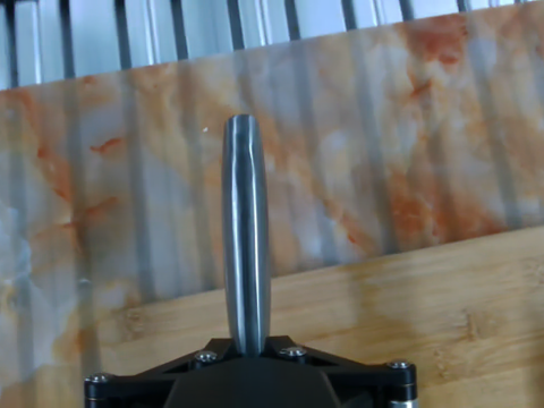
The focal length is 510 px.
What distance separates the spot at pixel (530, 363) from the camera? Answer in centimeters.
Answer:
Maybe 30.4 cm.
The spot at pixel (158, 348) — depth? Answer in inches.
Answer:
It's 12.0 in away.
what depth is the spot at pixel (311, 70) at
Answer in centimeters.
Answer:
About 35.8 cm.
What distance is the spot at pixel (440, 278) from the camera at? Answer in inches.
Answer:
It's about 12.4 in away.
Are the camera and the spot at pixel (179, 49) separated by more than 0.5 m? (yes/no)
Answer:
No
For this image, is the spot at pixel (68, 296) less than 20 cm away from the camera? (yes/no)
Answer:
No
